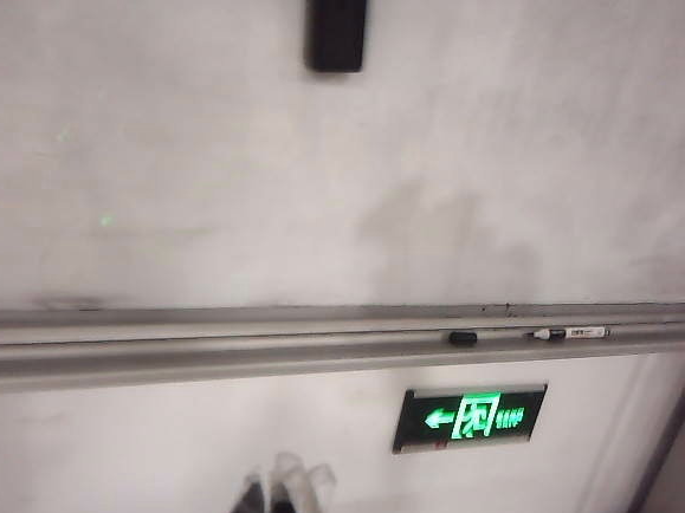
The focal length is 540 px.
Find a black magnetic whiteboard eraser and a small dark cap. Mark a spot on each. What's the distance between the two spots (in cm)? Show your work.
Black magnetic whiteboard eraser: at (336, 33), depth: about 47.8 cm
Small dark cap: at (463, 338), depth: about 67.9 cm
Difference in the image plane: about 33.6 cm
Depth difference = 67.9 - 47.8 = 20.1 cm
Total distance = sqrt(difference in the image plane^2 + depth difference^2) = sqrt(33.6^2 + 20.1^2) = 39.2 cm
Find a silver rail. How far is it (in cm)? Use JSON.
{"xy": [166, 348], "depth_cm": 56.9}
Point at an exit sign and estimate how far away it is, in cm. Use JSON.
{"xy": [469, 416], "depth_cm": 124.6}
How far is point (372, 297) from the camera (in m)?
0.647
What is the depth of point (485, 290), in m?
0.699
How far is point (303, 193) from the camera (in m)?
0.559
